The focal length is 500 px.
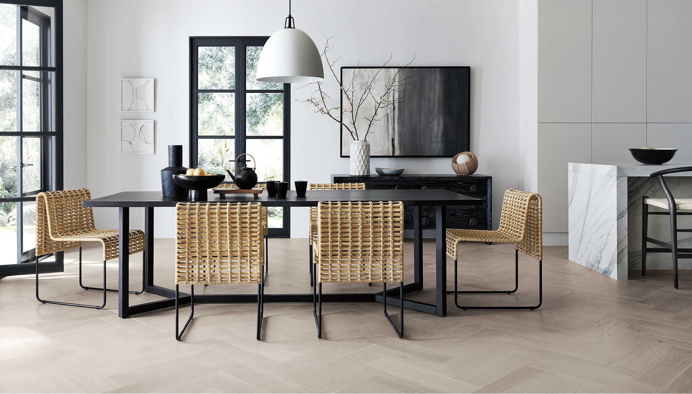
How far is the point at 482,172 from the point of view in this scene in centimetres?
625

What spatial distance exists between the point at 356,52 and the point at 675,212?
386cm

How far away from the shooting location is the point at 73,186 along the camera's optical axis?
5828 mm

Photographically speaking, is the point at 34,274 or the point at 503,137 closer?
the point at 34,274

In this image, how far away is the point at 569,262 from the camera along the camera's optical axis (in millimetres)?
4801

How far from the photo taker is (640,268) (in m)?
4.48

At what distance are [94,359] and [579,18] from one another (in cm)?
563

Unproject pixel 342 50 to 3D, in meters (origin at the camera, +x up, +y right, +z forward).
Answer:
(1.81, -0.04, 6.17)

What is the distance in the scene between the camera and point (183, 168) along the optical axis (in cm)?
337

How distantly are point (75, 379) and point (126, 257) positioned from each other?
103 centimetres

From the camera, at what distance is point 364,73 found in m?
6.16

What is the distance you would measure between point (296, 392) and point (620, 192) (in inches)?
129

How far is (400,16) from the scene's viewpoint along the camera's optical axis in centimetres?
616

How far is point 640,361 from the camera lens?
2369 mm

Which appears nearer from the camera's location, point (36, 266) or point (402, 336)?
point (402, 336)

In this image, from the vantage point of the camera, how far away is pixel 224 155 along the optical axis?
621 centimetres

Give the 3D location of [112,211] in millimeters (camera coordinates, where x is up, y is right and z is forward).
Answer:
(-173, -2889, 6195)

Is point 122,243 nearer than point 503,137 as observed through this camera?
Yes

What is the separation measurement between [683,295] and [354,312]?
2.40 metres

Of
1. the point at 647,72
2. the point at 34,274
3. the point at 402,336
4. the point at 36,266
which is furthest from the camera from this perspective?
the point at 647,72

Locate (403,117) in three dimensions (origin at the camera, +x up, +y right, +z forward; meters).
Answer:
(0.98, 0.71, 6.18)

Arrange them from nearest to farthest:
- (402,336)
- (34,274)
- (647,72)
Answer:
(402,336), (34,274), (647,72)

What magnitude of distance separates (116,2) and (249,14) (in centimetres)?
161
